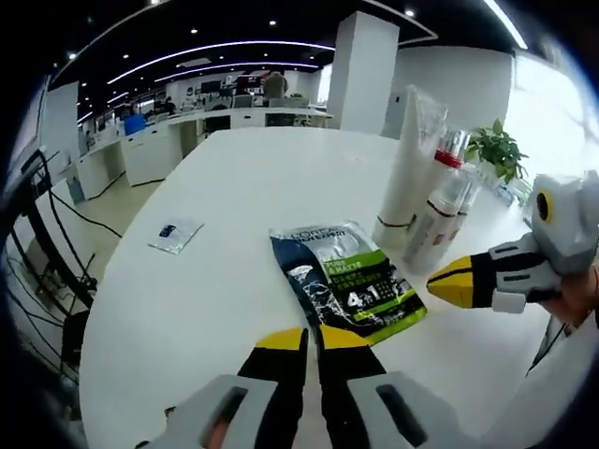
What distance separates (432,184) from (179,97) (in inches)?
211.62

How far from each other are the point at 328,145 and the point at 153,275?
606mm

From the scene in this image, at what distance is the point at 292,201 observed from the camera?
0.29 meters

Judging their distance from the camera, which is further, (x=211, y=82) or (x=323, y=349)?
(x=211, y=82)

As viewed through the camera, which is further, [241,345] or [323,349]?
[241,345]

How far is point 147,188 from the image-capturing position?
1745 mm

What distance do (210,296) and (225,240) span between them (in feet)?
0.25

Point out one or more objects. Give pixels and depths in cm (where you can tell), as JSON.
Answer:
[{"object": "white tube", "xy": [408, 167], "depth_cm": 16.7}, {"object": "white pillar", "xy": [362, 70], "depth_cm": 176.5}, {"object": "white table", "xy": [234, 187], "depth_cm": 31.4}, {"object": "potted plant", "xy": [496, 151]}, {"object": "small flat packet", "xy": [175, 234], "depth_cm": 21.2}]

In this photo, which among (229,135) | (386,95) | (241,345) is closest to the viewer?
(241,345)

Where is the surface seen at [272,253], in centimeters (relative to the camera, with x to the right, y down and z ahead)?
(-3.7, 1.7, 20.5)

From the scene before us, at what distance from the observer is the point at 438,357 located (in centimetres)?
12.0

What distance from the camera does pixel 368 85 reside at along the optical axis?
191.6 cm

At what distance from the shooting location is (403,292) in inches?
6.82

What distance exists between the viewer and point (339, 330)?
0.317ft

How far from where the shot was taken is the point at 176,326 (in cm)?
12.6

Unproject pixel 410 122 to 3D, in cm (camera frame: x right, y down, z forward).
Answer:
(9.3, -10.4, 14.0)

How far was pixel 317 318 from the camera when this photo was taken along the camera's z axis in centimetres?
14.8

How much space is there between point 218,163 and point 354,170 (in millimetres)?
319
